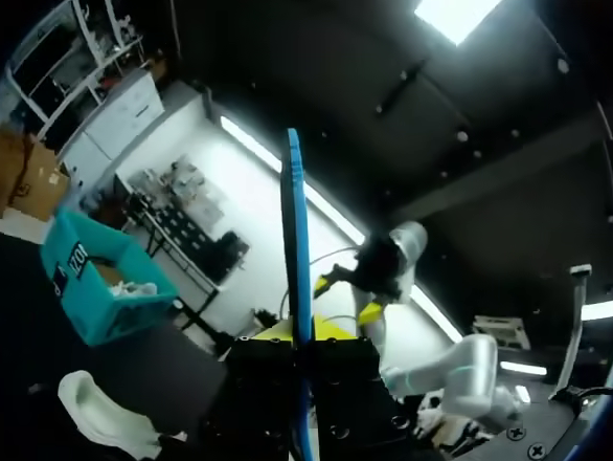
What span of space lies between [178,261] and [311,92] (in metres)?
2.994

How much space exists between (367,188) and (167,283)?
3.220 m

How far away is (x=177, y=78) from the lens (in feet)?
9.062

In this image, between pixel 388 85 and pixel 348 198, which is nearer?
pixel 388 85

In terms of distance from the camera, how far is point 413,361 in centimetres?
327.4

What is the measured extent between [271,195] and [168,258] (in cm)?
184.5

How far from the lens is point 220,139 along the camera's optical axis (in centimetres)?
340.7

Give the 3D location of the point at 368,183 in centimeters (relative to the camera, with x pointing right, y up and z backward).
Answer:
(96.7, 72.5, -329.5)

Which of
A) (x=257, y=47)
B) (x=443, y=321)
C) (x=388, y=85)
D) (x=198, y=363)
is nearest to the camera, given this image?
(x=198, y=363)

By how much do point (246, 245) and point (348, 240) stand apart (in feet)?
5.333

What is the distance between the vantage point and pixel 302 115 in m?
3.009

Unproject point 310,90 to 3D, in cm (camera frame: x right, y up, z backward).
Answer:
(5.0, 187.2, -254.0)

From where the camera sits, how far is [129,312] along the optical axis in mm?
355

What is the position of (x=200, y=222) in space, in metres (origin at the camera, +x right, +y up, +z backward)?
(-1.401, 0.106, -2.685)

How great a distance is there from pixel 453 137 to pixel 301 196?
2.434 metres

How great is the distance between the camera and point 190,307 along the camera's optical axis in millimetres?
2687

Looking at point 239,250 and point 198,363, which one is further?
point 239,250

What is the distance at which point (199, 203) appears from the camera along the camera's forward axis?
9.116ft

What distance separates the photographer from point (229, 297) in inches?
113.07

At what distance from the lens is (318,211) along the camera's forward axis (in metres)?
3.472

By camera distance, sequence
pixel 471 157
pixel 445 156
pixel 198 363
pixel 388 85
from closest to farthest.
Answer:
pixel 198 363 → pixel 471 157 → pixel 388 85 → pixel 445 156

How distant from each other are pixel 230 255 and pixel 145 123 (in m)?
2.372
